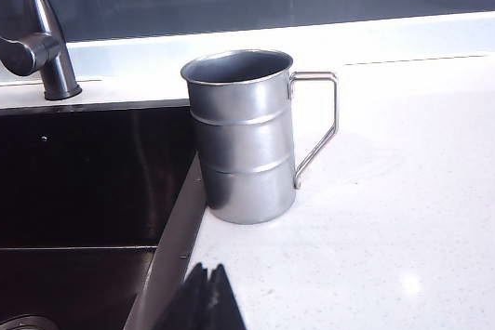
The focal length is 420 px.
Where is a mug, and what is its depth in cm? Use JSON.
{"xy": [240, 90], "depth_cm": 23.3}
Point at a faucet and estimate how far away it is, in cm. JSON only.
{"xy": [42, 51], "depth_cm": 51.7}
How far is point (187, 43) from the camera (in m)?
0.595
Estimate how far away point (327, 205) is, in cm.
30.5
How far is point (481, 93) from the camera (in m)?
0.464
